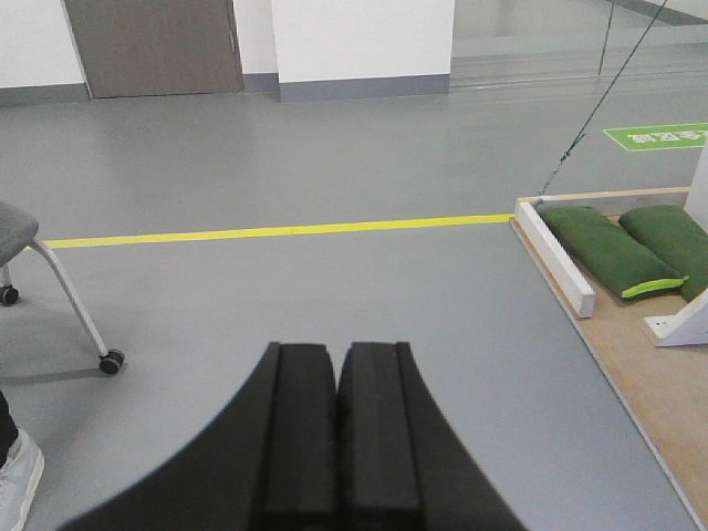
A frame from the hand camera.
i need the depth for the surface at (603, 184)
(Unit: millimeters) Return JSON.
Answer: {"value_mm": 2126}
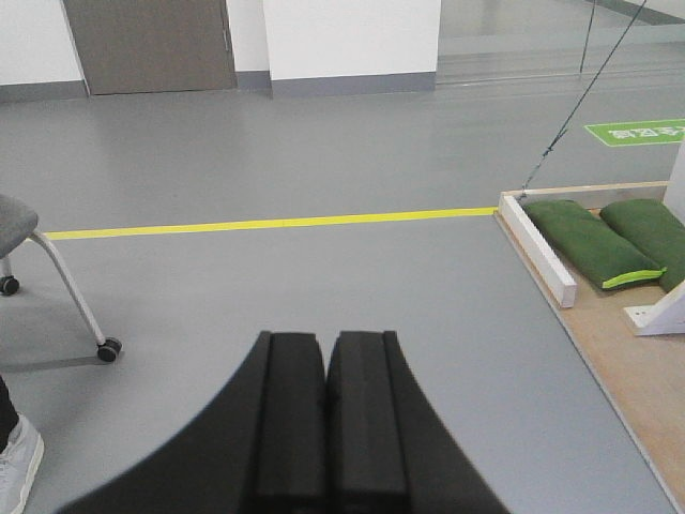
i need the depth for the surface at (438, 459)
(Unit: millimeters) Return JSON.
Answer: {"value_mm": 90}
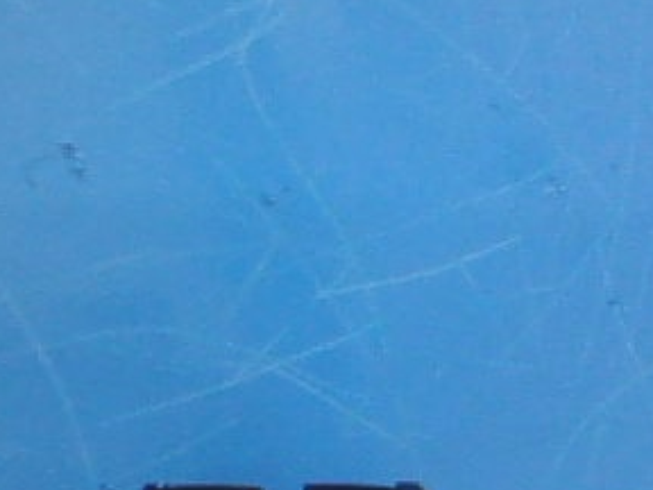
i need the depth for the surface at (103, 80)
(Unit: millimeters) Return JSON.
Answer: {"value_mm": 125}
